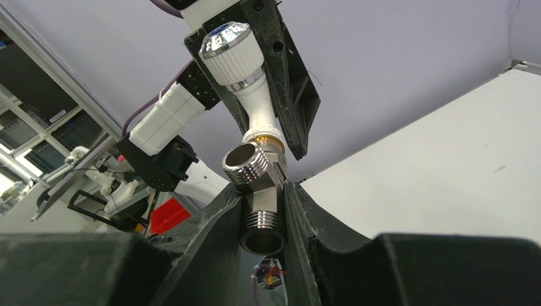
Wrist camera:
**If objects were handed over in order from the top of the image to the bottom, which of the ribbed white knob or the metal fitting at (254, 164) would be handed over first?**
the ribbed white knob

**Reading the image line by line, starting at the top like a page of text, which of the metal fitting or the ribbed white knob comes later?**
the metal fitting

